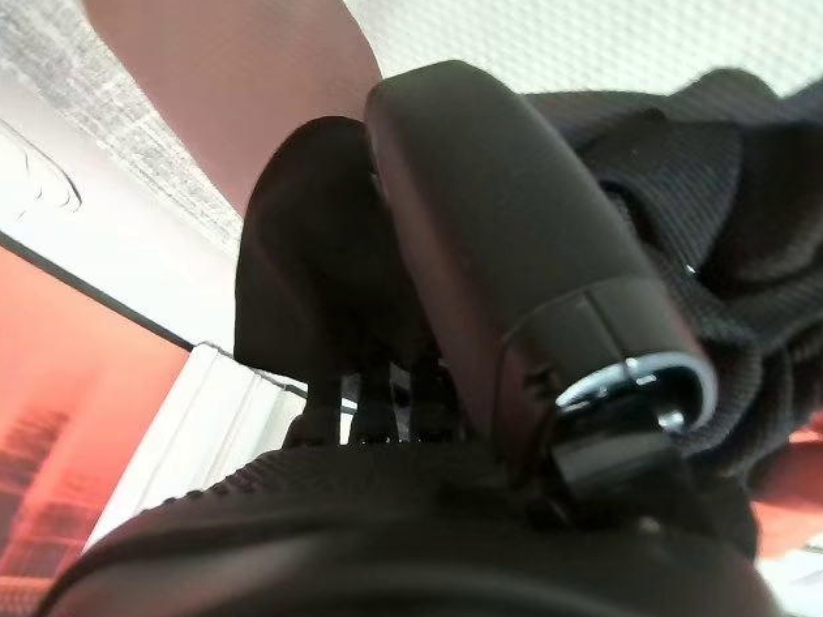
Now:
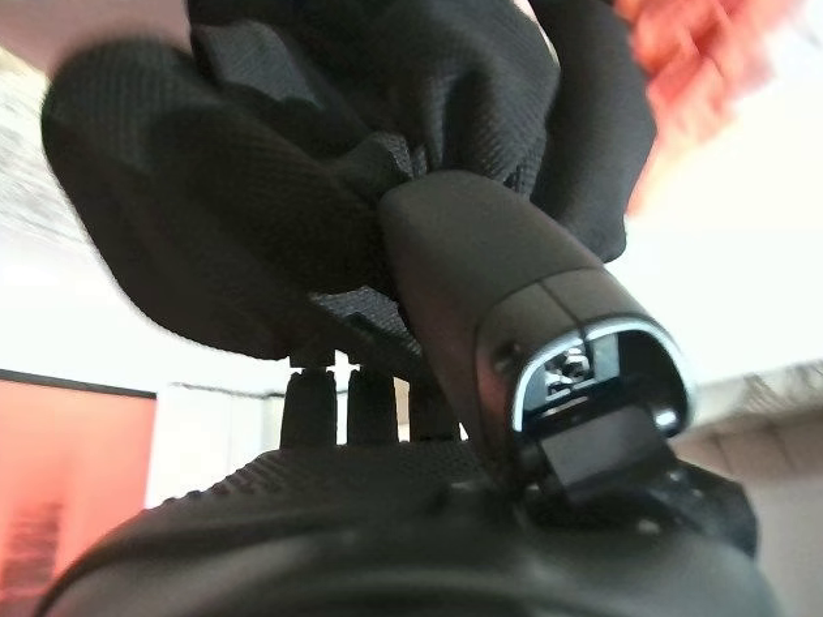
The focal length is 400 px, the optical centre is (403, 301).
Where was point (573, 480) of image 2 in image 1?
on the gripper
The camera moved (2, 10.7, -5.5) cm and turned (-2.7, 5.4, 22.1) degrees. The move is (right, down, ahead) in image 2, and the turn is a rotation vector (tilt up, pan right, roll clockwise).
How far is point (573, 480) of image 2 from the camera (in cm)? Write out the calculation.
Match in image 1: it moves with the camera, so can't triangulate
Estimated depth ≈ 4.7 cm
